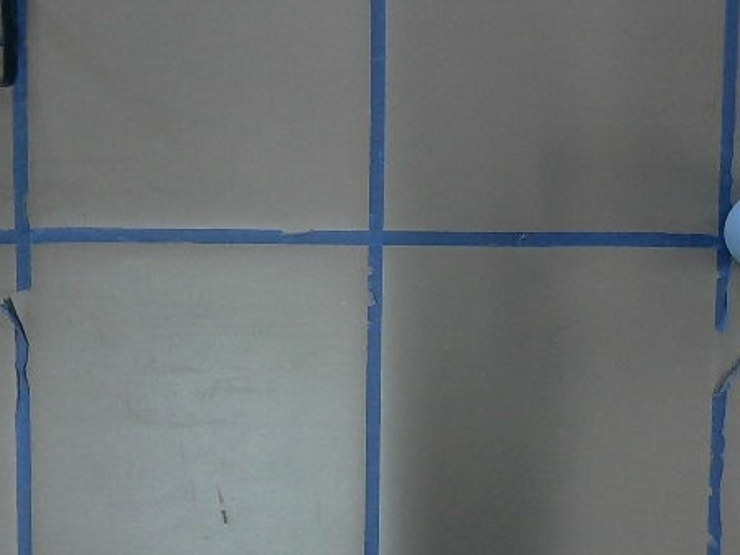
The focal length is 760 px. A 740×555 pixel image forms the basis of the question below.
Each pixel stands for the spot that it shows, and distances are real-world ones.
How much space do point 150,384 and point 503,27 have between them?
34.1 centimetres

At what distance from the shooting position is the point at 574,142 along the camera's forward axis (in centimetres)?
52.0

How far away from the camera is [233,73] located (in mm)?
523

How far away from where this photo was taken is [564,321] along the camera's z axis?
52.0 cm

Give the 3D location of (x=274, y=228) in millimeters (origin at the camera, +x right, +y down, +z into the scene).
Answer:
(-65, -33, 522)

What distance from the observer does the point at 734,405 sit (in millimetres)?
518

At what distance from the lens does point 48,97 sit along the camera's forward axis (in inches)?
20.64

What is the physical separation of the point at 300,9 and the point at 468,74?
121mm

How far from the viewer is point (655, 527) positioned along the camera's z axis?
1.699 ft

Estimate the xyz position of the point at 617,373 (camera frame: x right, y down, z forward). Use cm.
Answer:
(17.1, 6.6, 51.9)

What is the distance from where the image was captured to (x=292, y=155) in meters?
0.52

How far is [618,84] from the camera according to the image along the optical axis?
1.706ft

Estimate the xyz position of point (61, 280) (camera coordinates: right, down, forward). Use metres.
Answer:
(-0.209, 0.002, 0.524)

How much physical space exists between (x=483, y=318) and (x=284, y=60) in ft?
0.72

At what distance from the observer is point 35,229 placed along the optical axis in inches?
20.64

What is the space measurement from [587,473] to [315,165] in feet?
0.93

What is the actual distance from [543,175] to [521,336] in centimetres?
11.1

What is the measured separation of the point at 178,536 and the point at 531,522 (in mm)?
245
